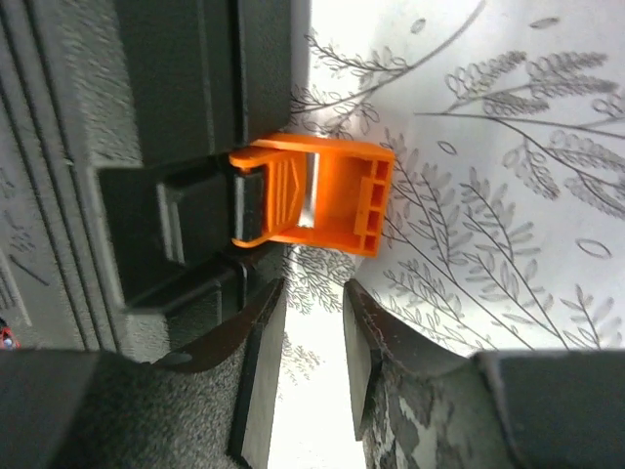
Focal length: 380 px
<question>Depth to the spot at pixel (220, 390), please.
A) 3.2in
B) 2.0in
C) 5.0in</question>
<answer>B) 2.0in</answer>
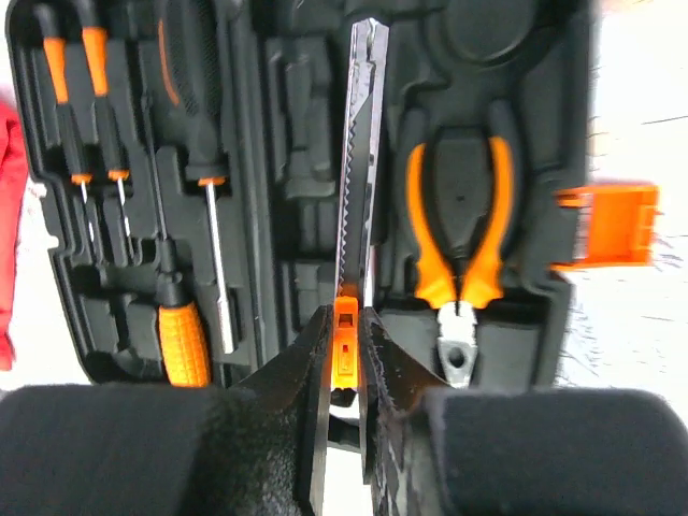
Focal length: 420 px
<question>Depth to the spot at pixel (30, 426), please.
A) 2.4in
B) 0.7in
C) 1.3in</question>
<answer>C) 1.3in</answer>
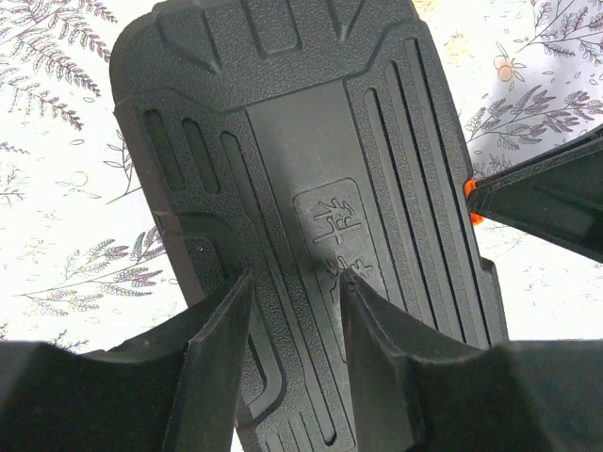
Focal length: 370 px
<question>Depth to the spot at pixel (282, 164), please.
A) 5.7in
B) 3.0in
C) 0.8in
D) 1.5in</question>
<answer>A) 5.7in</answer>
